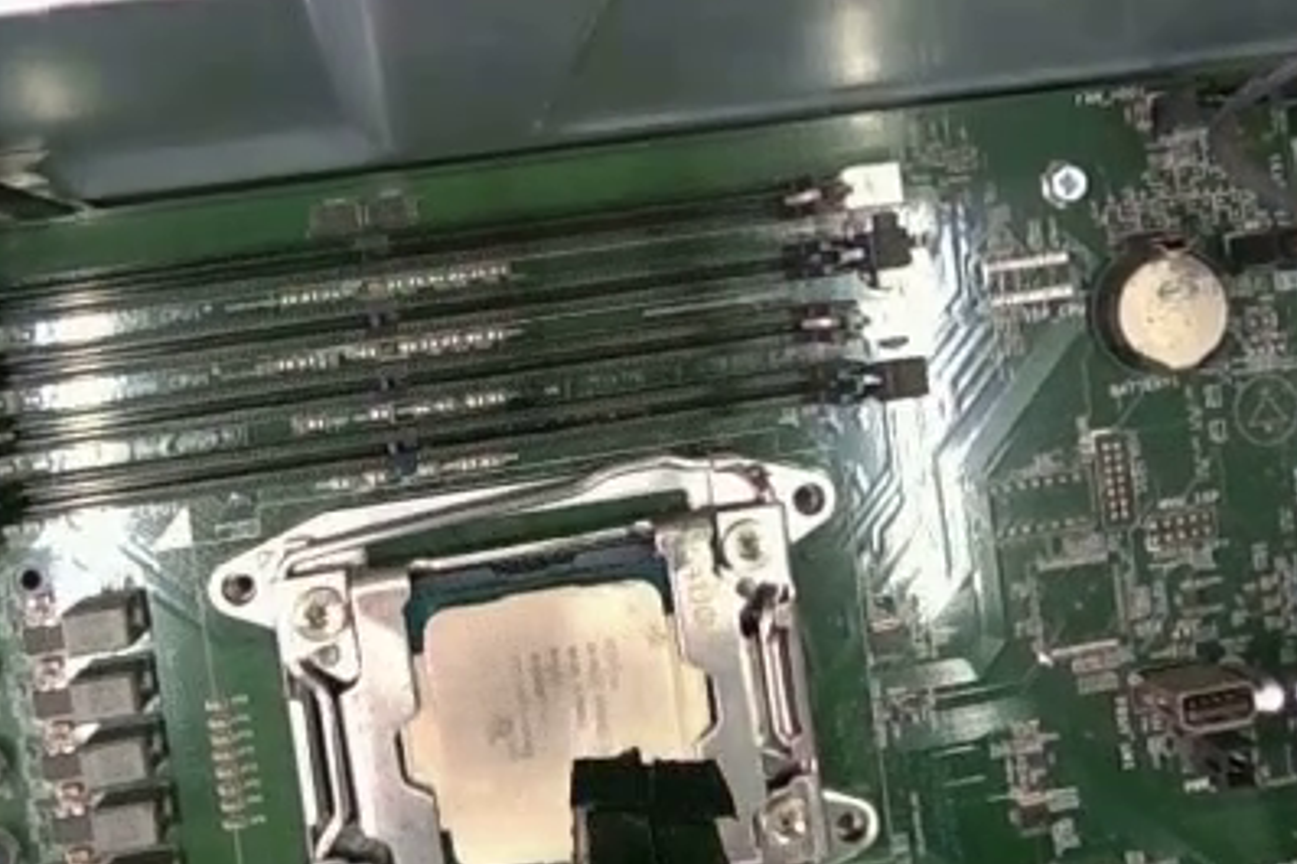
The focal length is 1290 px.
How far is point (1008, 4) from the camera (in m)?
0.154
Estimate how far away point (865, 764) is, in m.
0.221
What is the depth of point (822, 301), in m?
0.213
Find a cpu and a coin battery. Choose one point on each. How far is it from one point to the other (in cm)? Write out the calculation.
Cpu: at (542, 705), depth ≈ 20.6 cm
Coin battery: at (1158, 308), depth ≈ 22.0 cm
Offset across the image ≈ 12.3 cm
Depth offset = 22.0 - 20.6 = 1.4 cm
Total distance = sqrt(offset across the image^2 + depth offset^2) = sqrt(12.3^2 + 1.4^2) = 12.4 cm
